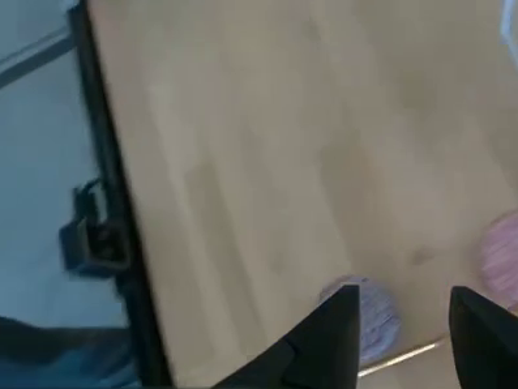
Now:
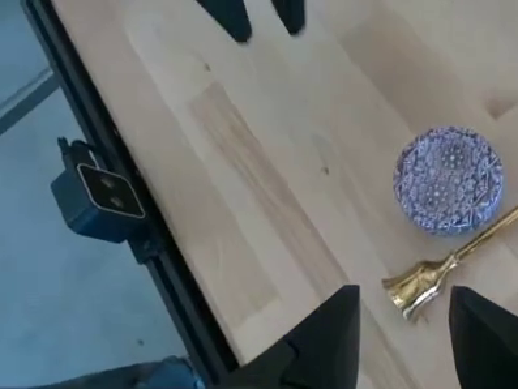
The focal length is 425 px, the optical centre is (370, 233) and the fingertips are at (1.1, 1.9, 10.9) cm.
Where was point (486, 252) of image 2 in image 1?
[380, 375]
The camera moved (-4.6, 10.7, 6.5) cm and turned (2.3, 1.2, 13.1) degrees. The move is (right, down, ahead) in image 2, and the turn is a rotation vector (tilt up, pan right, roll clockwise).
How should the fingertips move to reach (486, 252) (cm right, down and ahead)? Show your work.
In image 1: (380, 375)
Lens distortion: small
Without the rotation = (380, 375) rotated by (-2.3, -1.2, -13.1) degrees = (406, 389)
Disparity in y = 389 - 252 = 137 px
Pixels from centre = 389 - 233 = 156 px
Depth = (focal length * move down - pixels from centre * move ahead) / disparity = (425 * 10.7 - 156 * 6.5) / 137 = (4547.5 - 1014) / 137 = 3533.5 / 137 = 25.8 cm
Right of the camera = (x - centre x) * depth / focal length = (486 - 370) * 25.8 / 425 = 7.0 cm
Down from the camera = (y - centre y) * depth / focal length = (252 - 233) * 25.8 / 425 = 1.2 cm
From the fingertips = (right, down, depth) - fingertips = (7.0, 1.2, 25.8) - (1.1, 1.9, 10.9) = (5.9, -0.7, 14.9) cm
Is that point where the fingertips would close? no
